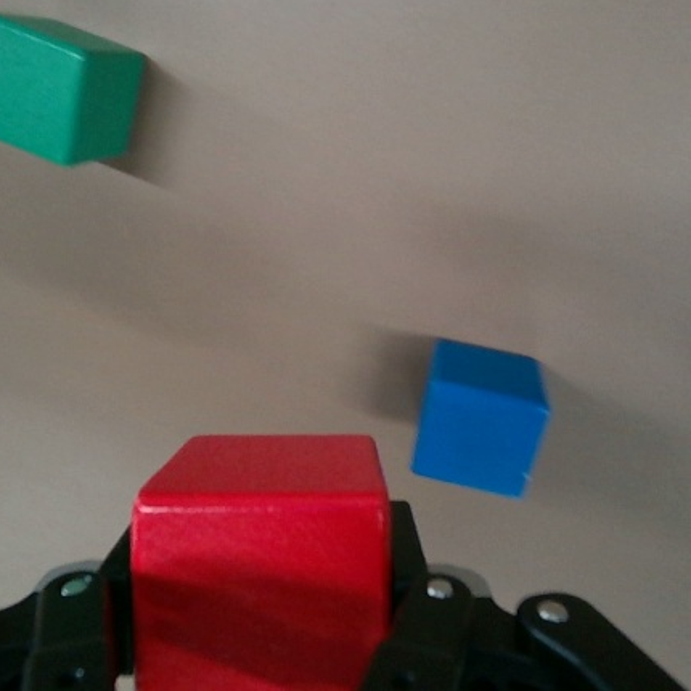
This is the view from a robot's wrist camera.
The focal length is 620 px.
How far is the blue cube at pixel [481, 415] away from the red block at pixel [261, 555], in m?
0.163 m.
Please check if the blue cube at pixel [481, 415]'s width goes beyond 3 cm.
Yep.
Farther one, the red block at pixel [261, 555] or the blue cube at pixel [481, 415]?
The blue cube.
